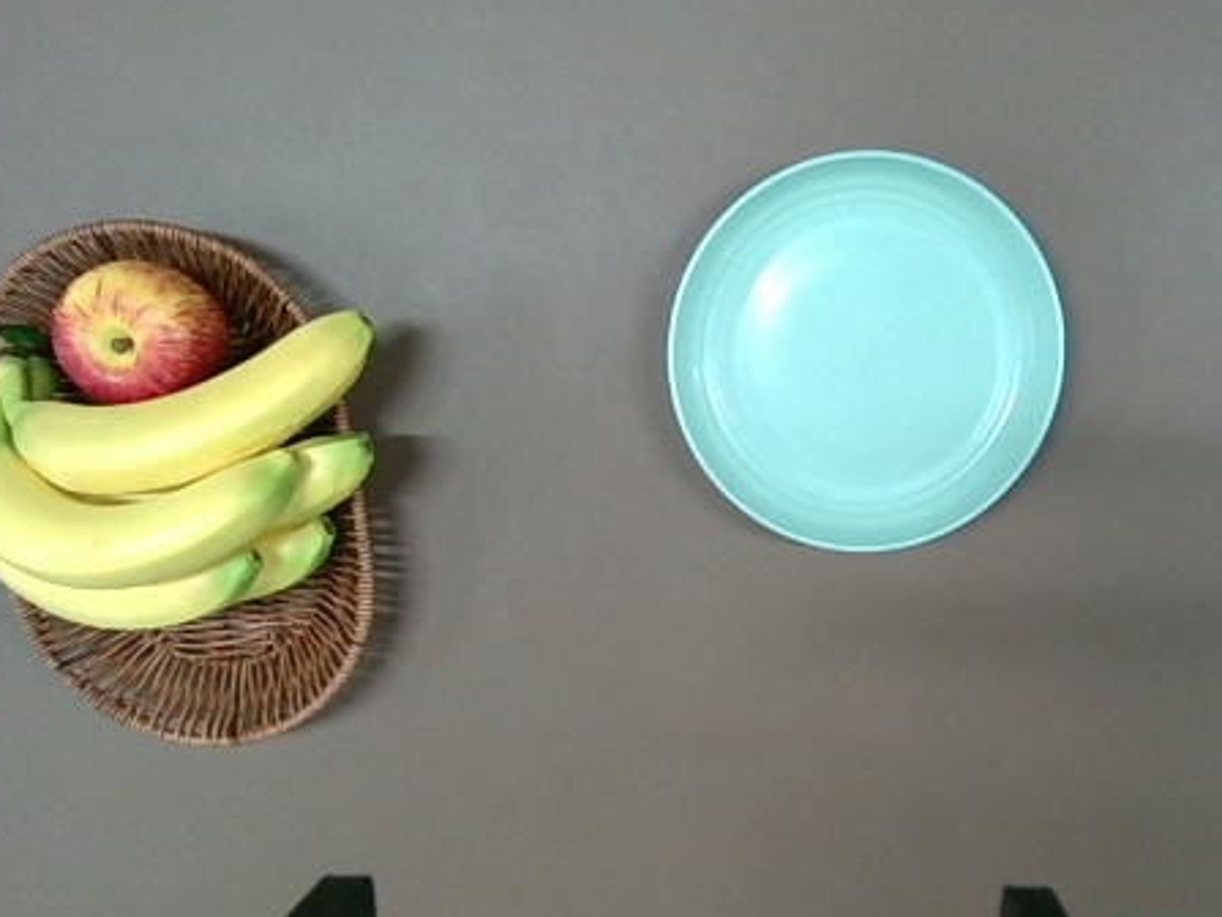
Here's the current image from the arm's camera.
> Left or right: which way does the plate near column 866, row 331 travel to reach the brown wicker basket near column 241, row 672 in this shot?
Left
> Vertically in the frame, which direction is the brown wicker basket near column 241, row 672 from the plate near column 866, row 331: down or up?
Down
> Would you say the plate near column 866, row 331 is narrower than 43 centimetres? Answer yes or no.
Yes
